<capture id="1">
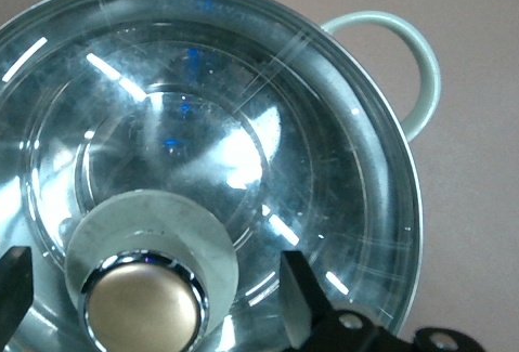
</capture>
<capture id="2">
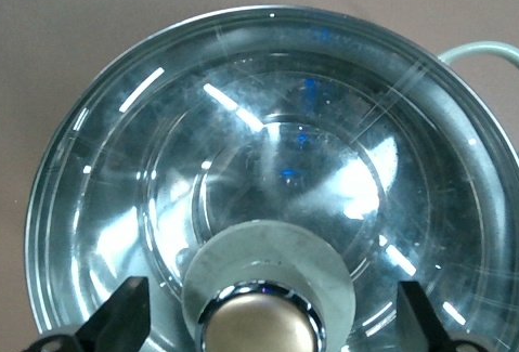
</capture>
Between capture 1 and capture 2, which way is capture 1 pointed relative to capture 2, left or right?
Right
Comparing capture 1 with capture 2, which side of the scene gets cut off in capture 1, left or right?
Left
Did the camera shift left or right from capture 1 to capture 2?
Left
